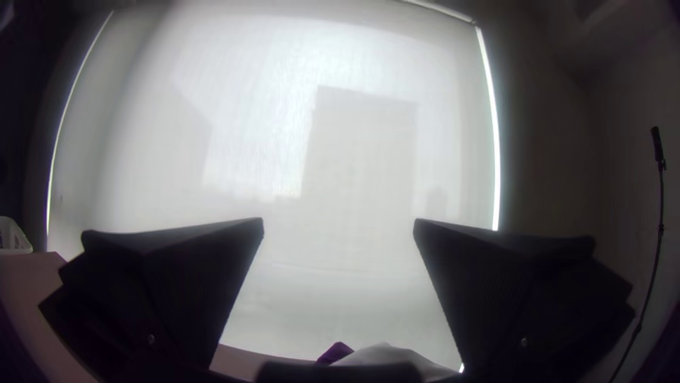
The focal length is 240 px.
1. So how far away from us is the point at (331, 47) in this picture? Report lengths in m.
approx. 0.752 m
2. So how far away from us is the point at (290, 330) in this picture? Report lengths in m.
approx. 0.550 m
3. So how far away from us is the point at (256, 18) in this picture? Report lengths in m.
approx. 0.753 m
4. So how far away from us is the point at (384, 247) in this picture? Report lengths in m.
approx. 0.639 m
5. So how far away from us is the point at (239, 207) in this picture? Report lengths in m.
approx. 0.619 m
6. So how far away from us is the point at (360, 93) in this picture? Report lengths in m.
approx. 0.726 m
